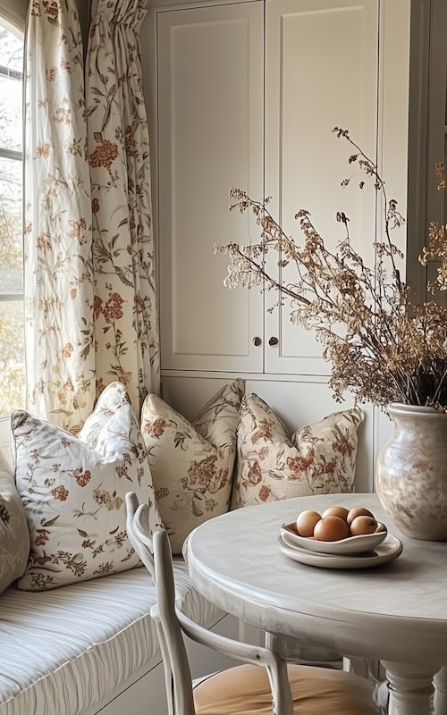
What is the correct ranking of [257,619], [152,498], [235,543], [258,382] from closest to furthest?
[257,619], [235,543], [152,498], [258,382]

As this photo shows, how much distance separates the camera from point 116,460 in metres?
2.43

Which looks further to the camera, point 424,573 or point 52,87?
point 52,87

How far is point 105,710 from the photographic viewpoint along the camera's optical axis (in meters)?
2.00

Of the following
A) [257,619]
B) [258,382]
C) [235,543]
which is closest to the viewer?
[257,619]

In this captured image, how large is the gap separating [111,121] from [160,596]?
6.43 feet

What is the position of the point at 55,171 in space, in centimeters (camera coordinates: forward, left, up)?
(272, 55, 61)

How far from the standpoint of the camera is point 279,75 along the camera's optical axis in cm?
292

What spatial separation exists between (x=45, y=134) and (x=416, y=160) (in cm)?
131

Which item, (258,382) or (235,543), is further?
(258,382)

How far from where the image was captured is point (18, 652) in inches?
73.4

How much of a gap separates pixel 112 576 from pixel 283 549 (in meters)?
0.93

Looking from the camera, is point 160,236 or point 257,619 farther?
point 160,236

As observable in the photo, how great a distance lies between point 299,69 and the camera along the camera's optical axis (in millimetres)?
2893

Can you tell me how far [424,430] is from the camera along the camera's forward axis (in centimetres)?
166

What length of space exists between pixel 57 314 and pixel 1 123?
64 cm

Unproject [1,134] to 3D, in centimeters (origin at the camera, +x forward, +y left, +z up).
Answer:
(268, 71, 72)

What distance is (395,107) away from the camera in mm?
2775

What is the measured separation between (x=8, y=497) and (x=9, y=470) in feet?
0.56

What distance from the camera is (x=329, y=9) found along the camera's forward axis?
9.32ft

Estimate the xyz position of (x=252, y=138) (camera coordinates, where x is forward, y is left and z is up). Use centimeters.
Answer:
(297, -10, 78)

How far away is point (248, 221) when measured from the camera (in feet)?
9.87

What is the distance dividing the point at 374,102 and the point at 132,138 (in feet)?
2.82
